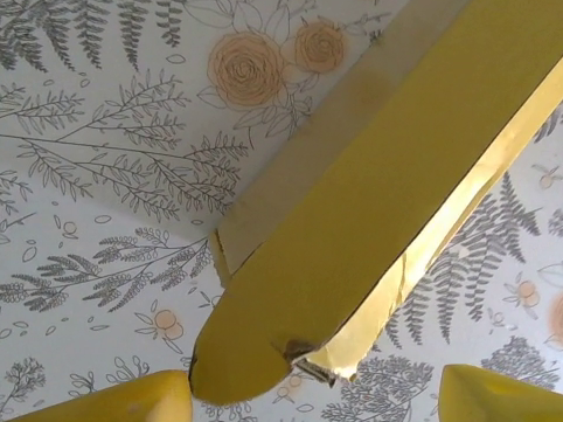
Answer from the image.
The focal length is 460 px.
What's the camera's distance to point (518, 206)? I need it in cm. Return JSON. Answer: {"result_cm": 26.6}
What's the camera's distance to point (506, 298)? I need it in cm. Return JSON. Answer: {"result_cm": 26.8}
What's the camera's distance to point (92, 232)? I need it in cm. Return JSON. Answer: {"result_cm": 23.8}
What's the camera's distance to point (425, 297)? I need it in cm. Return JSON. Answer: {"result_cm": 26.2}
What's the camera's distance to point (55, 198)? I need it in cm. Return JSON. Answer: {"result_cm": 23.6}
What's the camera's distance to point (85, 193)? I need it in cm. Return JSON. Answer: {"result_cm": 23.7}
